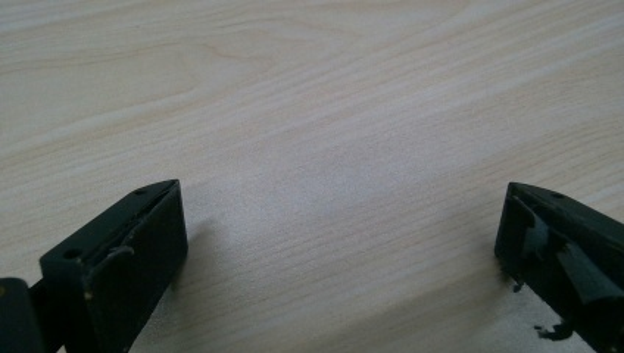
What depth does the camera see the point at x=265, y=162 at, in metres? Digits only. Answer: 0.112
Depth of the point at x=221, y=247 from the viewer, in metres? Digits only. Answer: 0.100
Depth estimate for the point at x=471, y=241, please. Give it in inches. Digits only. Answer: 3.9
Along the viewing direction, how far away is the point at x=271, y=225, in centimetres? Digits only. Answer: 10.3
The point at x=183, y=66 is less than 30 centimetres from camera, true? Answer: Yes
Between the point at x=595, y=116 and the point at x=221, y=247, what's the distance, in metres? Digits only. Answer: 0.142
